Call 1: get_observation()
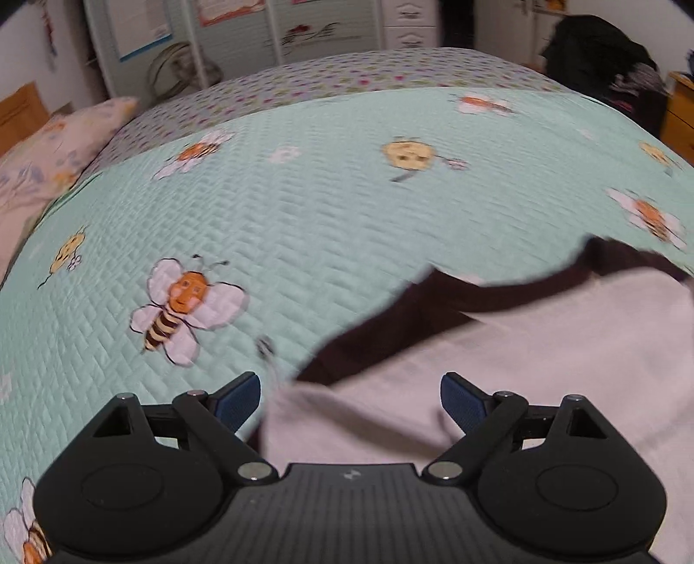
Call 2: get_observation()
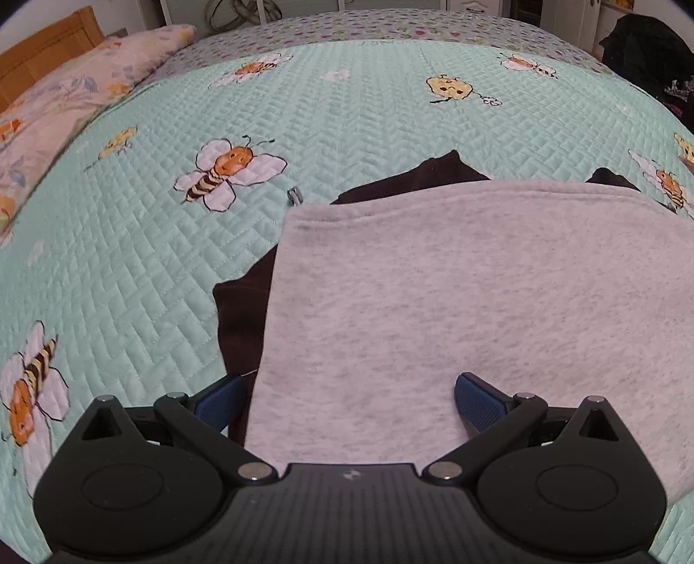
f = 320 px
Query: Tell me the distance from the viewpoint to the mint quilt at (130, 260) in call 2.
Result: 243 millimeters
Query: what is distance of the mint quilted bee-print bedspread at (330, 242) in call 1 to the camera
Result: 297 millimeters
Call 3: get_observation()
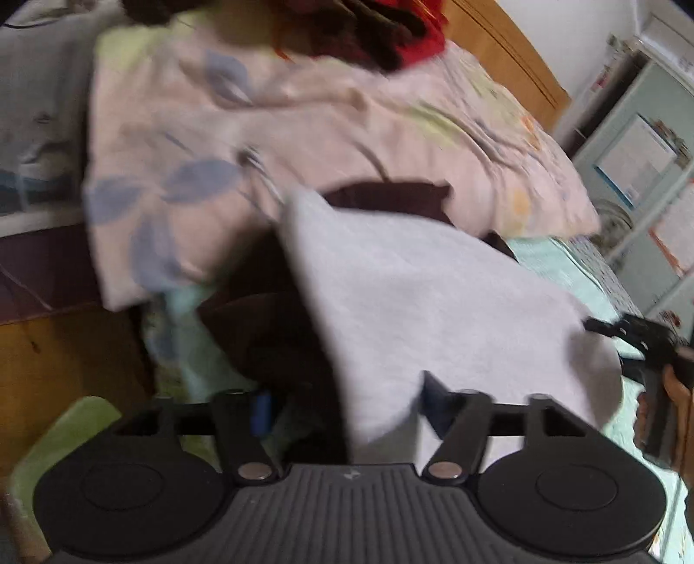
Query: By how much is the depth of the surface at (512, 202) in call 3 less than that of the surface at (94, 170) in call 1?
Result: 172 millimeters
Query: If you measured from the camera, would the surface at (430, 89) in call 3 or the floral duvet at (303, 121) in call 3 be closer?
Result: The floral duvet at (303, 121) in call 3
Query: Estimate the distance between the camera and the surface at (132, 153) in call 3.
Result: 203 millimeters
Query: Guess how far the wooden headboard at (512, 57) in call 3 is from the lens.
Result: 823 millimeters
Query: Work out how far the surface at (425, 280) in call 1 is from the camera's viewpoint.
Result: 221 millimeters
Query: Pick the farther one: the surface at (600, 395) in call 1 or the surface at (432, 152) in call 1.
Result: The surface at (432, 152) in call 1
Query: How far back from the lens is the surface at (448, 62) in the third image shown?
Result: 492 millimeters
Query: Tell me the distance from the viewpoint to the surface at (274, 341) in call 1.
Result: 234 millimeters
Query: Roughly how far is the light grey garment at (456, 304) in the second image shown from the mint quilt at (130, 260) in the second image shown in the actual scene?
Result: 269 millimeters
